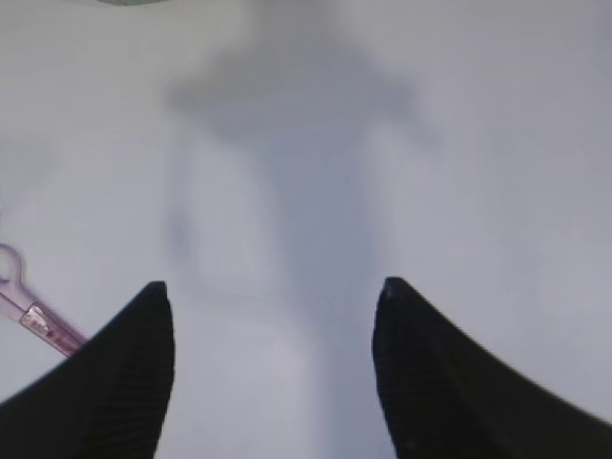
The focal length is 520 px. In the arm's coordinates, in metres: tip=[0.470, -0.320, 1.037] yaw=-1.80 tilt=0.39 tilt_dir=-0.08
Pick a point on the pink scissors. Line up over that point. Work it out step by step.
Pink scissors: pixel (12, 300)
Spot straight below the gripper: (284, 207)
Error right in the image: about -0.193 m
Error up in the image: about -0.066 m
Image right, in the arm's axes = (cos(yaw), sin(yaw)) = (cos(-1.80), sin(-1.80)) = (-0.227, -0.974)
Image up, in the arm's axes = (-sin(yaw), cos(yaw)) = (0.974, -0.227)
Move = error right * image right + error up * image up = -0.193 * (-0.227, -0.974) + (-0.066) * (0.974, -0.227) = (-0.020, 0.203) m
Goal = tip + move = (0.470, -0.320) + (-0.020, 0.203) = (0.450, -0.117) m
Distance to move = sqrt((-0.020)^2 + 0.203^2) = 0.204 m
Lined up already (within 0.02 m)? 0.204 >= 0.02, so no
